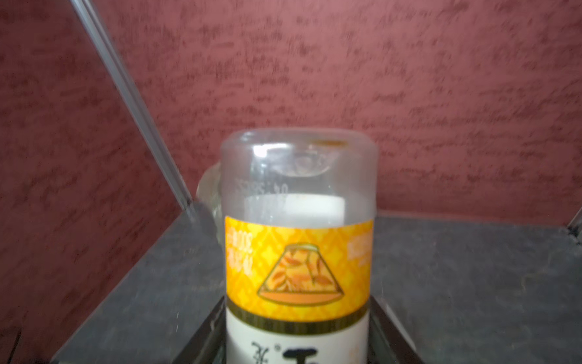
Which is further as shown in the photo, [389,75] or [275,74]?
[275,74]

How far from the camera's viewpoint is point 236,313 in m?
0.07

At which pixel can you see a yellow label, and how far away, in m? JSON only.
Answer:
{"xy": [298, 263], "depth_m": 0.059}

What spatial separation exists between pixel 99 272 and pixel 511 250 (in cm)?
107.0

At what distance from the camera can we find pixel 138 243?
2.437 ft

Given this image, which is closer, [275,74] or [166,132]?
[275,74]

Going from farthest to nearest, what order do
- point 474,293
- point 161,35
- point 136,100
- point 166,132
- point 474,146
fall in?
point 166,132, point 136,100, point 161,35, point 474,146, point 474,293

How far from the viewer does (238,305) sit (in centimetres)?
6.5

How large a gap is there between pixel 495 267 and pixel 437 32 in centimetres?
47.8

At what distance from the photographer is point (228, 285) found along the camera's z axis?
7.0cm

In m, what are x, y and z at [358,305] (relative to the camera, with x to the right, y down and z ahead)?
(0.020, 0.035, 0.066)

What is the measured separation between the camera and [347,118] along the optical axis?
0.55 metres

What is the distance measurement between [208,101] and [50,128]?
1.195ft

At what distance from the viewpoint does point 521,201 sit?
548 mm

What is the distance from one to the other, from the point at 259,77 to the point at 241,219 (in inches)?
21.88

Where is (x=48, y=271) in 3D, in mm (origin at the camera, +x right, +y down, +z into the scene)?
(-580, 199, 530)

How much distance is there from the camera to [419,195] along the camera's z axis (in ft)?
2.02

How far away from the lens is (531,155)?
48.6 cm
